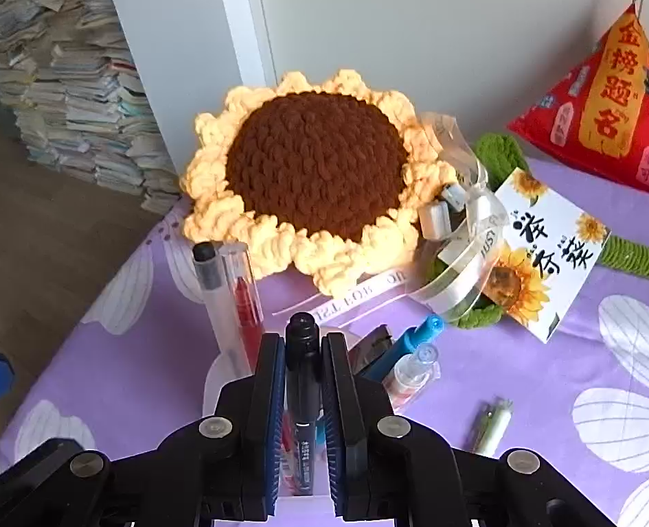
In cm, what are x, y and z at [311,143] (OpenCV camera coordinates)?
(-0.8, -7.7, 26.4)

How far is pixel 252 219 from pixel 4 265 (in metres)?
1.210

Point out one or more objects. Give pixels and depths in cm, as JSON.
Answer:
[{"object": "pen", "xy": [303, 385], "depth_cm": 11.8}]

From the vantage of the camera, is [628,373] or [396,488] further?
[628,373]

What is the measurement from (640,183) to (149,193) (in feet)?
3.674

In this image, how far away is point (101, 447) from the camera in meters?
0.226

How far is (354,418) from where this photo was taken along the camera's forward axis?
8.5 centimetres

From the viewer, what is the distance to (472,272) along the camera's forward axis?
0.771 feet

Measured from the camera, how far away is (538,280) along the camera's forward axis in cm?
24.8

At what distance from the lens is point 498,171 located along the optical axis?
303mm

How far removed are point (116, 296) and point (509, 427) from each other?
11.41 inches

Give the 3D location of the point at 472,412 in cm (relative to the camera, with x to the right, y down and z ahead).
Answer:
(8.8, 8.8, 22.9)

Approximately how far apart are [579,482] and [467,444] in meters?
0.077

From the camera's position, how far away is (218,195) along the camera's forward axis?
0.933 ft

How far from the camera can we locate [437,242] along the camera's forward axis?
0.901 ft

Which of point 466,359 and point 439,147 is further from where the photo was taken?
point 439,147

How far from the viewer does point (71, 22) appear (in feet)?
2.393

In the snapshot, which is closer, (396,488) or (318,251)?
(396,488)
